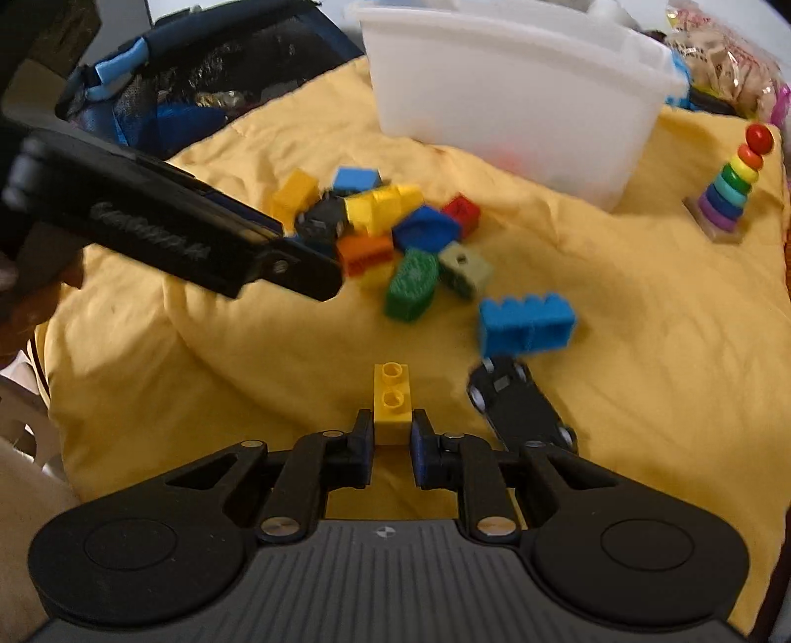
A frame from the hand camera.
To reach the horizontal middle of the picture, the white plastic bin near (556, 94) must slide left.
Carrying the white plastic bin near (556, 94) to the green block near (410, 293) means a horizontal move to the left in the frame.
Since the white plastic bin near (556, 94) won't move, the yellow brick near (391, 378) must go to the right in the image to meet it.
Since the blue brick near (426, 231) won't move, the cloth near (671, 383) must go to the left in the image to meet it.
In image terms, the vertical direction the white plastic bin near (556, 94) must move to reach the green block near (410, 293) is down.
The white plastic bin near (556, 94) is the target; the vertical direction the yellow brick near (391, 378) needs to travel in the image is up.
